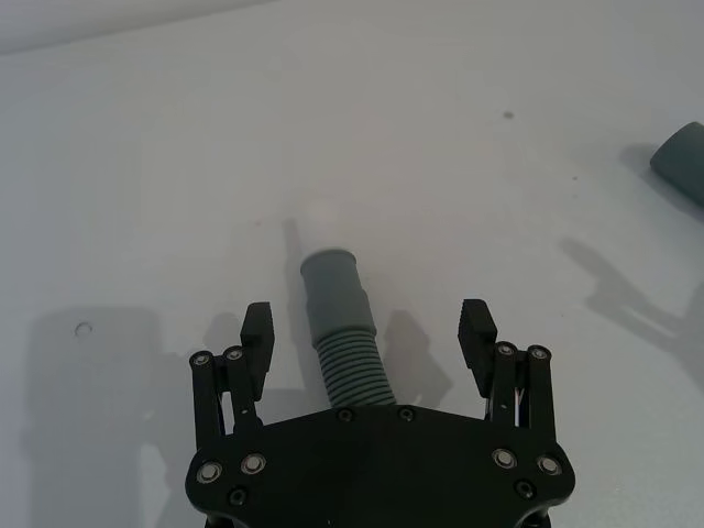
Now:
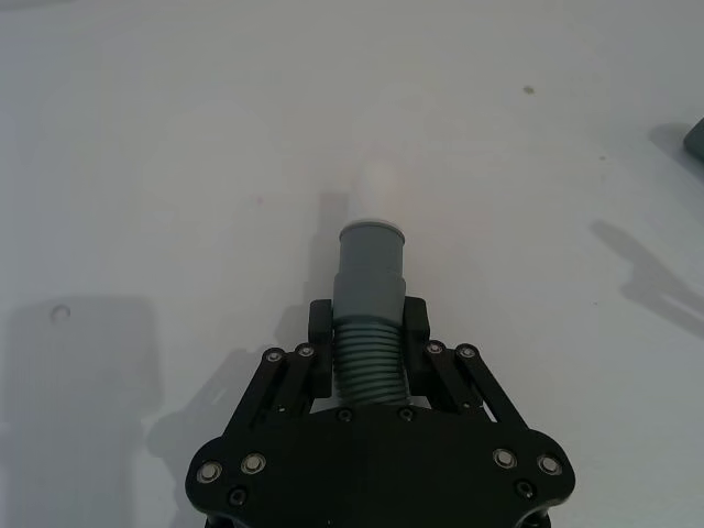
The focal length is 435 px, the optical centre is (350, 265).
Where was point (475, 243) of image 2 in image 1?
[451, 261]
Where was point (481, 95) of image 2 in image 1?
[462, 121]
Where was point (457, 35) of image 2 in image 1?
[441, 64]
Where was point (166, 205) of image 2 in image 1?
[173, 228]
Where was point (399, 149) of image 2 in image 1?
[384, 173]
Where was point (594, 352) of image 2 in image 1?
[556, 361]
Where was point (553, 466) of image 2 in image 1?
on the gripper
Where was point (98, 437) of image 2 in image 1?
[114, 434]
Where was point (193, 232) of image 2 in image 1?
[196, 253]
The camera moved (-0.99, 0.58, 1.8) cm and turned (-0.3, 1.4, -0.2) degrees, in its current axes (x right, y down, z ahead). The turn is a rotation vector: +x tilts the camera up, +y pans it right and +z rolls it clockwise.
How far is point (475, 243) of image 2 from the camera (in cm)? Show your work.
Same point in image 1: (451, 261)
Lens distortion: small
With the camera's turn undone = (451, 261) rotated by (0.3, -1.4, 0.2) degrees = (440, 259)
Disparity in x = 440 - 475 = -35 px
Pixels from centre = 440 - 350 = 90 px
Depth = (focal length · move right - pixels from centre · move ahead) / disparity = (435 · (-0.99) - 90 · 1.8) / (-35) = (-430.65 - 162) / (-35) = -592.65 / (-35) = 16.9 cm
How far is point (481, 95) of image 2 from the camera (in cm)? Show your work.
Same point in image 1: (462, 121)
Lens distortion: small
With the camera's turn undone = (462, 121) rotated by (0.3, -1.4, 0.2) degrees = (451, 120)
Disparity in x = 451 - 481 = -30 px
Pixels from centre = 451 - 350 = 101 px
Depth = (focal length · move right - pixels from centre · move ahead) / disparity = (435 · (-0.99) - 101 · 1.8) / (-30) = (-430.65 - 181.8) / (-30) = -612.45 / (-30) = 20.4 cm
